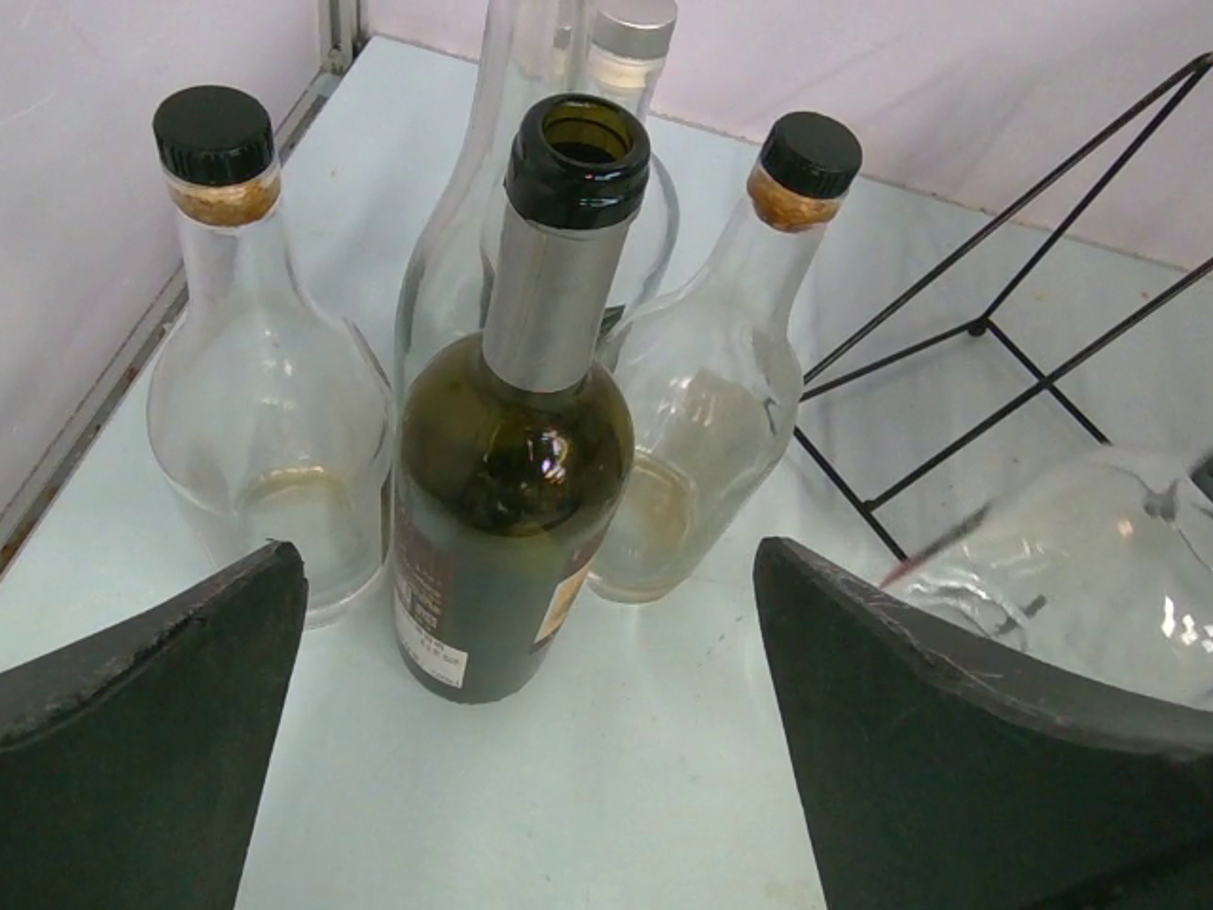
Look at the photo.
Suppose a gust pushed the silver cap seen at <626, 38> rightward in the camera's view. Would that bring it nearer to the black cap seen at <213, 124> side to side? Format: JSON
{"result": "no"}
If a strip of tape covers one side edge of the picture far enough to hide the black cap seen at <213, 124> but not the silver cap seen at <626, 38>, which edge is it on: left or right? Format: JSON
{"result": "left"}
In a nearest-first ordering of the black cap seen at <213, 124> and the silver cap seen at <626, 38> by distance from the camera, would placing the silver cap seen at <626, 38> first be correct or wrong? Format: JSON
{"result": "wrong"}
